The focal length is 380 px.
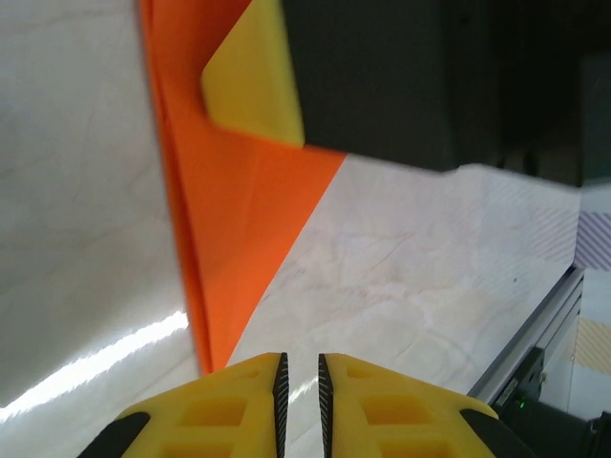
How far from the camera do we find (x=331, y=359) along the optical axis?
8.3cm

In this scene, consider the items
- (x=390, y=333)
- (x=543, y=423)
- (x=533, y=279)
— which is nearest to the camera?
(x=390, y=333)

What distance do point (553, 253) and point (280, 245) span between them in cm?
41.0

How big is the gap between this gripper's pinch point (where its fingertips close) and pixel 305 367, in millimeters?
76

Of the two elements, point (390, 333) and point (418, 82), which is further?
point (390, 333)

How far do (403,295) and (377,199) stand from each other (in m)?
0.064

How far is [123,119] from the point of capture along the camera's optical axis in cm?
9.9

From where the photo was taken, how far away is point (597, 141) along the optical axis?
0.217ft

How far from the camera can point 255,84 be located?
89mm

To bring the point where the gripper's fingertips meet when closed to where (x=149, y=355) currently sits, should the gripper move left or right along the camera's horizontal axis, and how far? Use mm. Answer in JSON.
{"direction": "left", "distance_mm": 47}

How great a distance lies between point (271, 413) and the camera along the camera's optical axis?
0.064 metres

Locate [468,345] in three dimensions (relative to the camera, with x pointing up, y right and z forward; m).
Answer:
(-0.090, 0.131, 0.290)

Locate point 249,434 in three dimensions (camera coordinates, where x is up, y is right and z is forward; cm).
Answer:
(-3.1, -0.8, 5.6)

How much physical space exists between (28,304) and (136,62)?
0.222 feet

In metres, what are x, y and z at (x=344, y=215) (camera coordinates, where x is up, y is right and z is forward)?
(0.007, 0.020, 0.167)

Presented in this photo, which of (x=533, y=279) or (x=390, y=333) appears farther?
(x=533, y=279)

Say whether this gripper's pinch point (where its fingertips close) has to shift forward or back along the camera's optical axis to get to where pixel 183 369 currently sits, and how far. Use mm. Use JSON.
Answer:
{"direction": "forward", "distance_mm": 30}

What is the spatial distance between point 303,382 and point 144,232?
99 mm

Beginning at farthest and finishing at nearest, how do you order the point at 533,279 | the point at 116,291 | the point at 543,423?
the point at 533,279, the point at 543,423, the point at 116,291

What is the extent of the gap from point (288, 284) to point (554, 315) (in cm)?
46.3

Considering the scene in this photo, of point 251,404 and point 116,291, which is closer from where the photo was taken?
point 251,404

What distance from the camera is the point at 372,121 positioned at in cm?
8.1

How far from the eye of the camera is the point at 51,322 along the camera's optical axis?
9.5cm

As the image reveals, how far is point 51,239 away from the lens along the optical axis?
0.092m

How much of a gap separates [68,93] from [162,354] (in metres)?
0.078

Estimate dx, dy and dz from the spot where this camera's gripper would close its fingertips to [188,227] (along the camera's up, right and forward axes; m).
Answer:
(0.036, -0.035, 0.024)

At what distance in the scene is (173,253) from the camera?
0.376 feet
